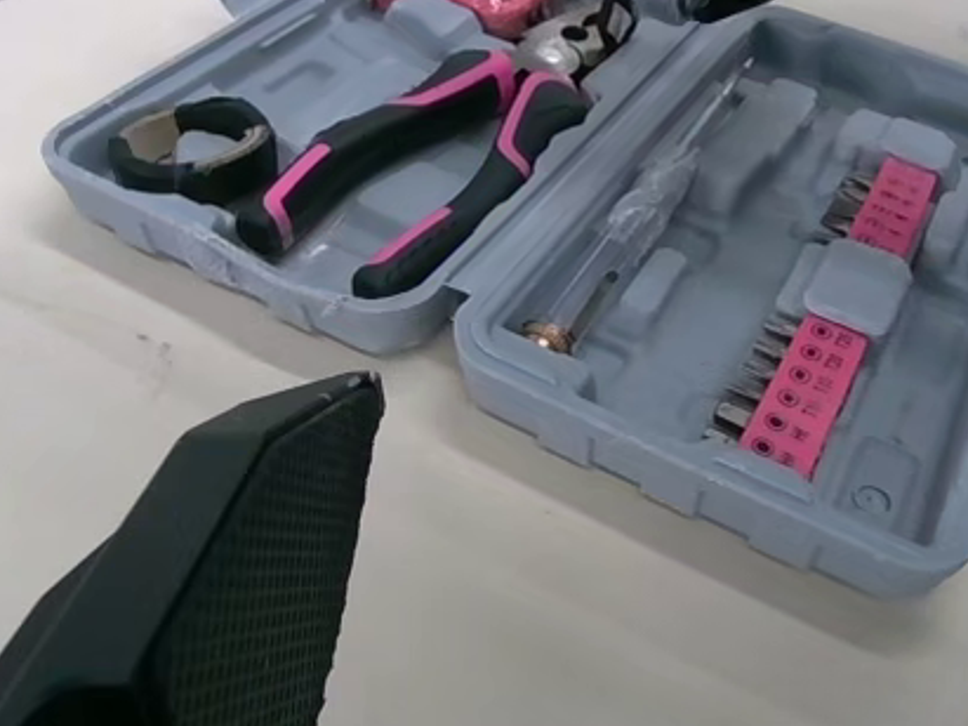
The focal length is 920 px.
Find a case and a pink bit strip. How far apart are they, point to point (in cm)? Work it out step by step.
Case: at (889, 517), depth ≈ 19.1 cm
Pink bit strip: at (794, 418), depth ≈ 19.7 cm
Difference across the image ≈ 2.8 cm
Depth difference = 19.7 - 19.1 = 0.6 cm
Straight-line distance = √(difference across the image² + depth difference²) = √(2.8² + 0.6²) = 2.9 cm
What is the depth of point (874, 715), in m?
0.171
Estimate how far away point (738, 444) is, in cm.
19.2
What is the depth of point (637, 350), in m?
0.219
